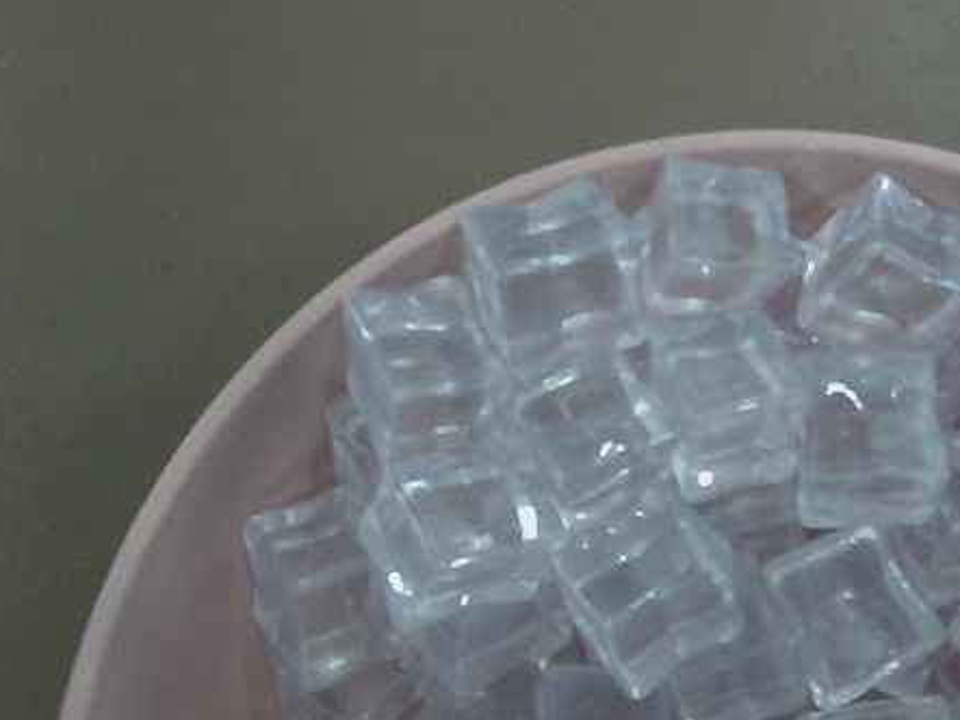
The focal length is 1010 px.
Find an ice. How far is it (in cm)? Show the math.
Pixel: (863, 627)
Edges: (826, 539), (884, 677)
Span in the image = √((884 − 826)² + (677 − 539)²) = 150 px
True span ≈ 2.6 cm
Distance = focal length × true span / span in the image = 1010 × 2.6 / 150 = 17.5 cm
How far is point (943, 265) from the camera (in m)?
0.161
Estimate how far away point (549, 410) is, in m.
0.156
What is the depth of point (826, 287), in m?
0.163
